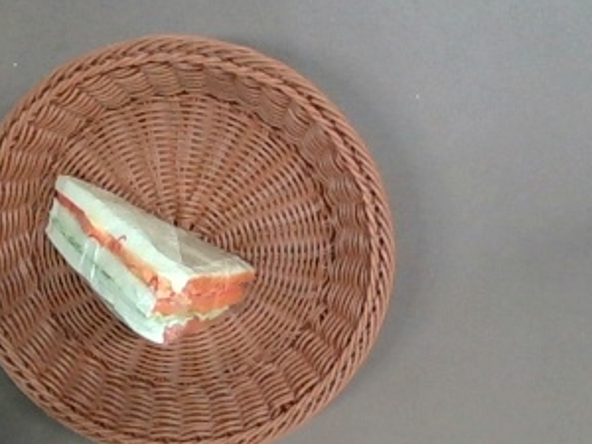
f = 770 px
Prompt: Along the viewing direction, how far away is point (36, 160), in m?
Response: around 0.53 metres

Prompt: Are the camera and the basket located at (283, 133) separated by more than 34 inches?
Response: no

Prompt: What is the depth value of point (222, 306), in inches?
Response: around 20 inches

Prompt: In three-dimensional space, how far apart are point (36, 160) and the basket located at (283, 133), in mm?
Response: around 173 millimetres

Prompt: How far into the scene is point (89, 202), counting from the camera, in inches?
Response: around 20 inches

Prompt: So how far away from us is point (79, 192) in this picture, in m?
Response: around 0.52 metres

